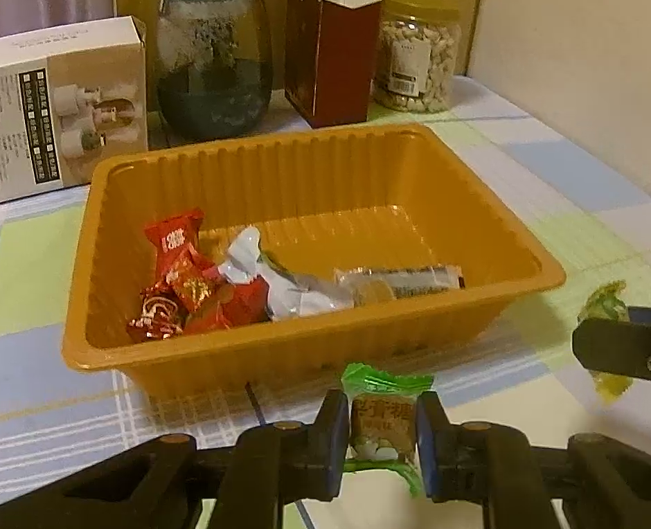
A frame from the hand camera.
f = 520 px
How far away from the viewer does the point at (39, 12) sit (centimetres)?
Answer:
108.5
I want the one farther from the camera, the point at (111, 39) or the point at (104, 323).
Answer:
point at (111, 39)
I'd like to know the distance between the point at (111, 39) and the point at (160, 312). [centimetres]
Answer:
27.2
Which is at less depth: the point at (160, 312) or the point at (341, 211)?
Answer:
point at (160, 312)
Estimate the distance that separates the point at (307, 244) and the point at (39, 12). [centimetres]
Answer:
119.5
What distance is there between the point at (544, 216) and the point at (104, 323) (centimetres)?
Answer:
37.7
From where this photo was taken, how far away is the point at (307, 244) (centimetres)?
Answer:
39.9
